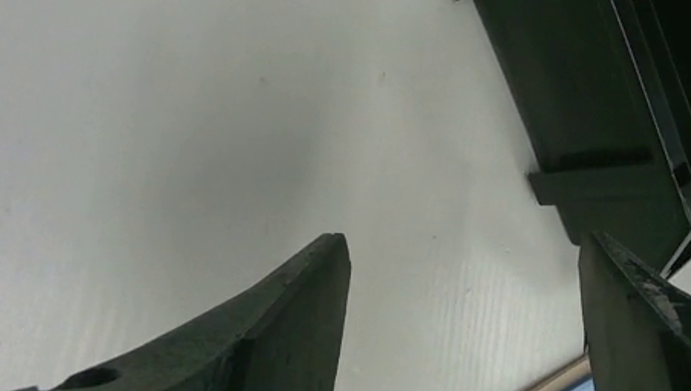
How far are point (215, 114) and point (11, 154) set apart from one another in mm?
56

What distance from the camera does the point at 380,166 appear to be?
0.242 metres

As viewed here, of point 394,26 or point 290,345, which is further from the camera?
point 394,26

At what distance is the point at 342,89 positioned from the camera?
0.781 feet

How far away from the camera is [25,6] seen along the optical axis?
204 mm

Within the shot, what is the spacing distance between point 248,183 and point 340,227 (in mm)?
35

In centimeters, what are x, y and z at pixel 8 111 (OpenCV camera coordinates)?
(-9.1, -2.4, 20.2)

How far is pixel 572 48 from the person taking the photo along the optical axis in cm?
21.8

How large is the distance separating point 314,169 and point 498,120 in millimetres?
80

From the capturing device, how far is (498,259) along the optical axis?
0.260 meters

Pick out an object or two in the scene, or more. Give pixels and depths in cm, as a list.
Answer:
- tray (578,57): 21.7 cm

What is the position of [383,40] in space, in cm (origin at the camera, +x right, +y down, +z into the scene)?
(1.5, -5.7, 24.4)

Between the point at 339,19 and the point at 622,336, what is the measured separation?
16.8 centimetres

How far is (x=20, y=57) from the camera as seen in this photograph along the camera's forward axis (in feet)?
0.666

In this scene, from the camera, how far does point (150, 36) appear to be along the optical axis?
21.5 cm

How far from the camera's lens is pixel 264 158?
0.227m

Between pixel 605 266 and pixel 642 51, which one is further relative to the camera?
pixel 642 51
